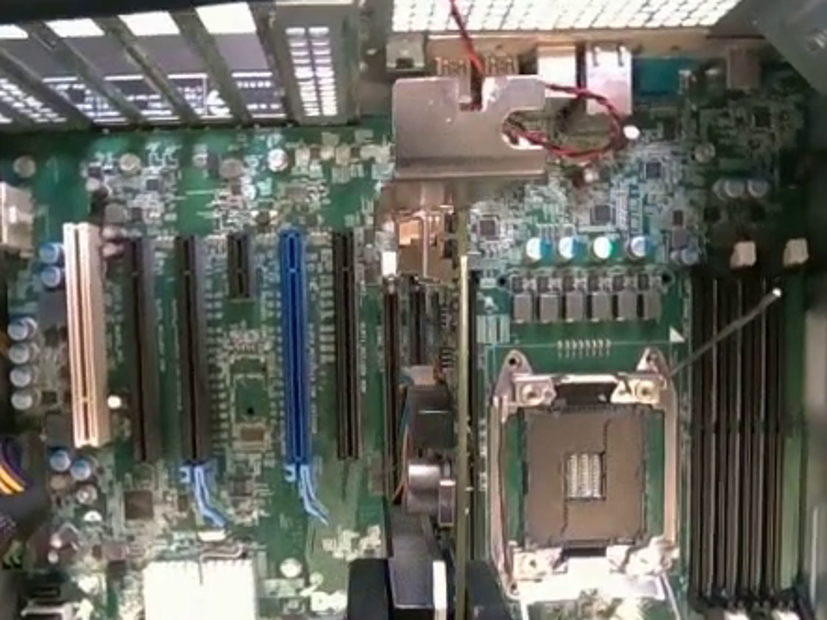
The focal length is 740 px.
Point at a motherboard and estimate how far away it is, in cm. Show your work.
Pixel: (236, 353)
Edges: (10, 369), (799, 369)
Apparent size = 799 - 10 = 789 px
Real size: about 31.8 cm
Distance from the camera = focal length * real size / apparent size = 740 * 31.8 / 789 = 29.8 cm
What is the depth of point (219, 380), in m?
0.296
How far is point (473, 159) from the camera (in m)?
0.120
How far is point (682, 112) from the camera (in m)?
0.290
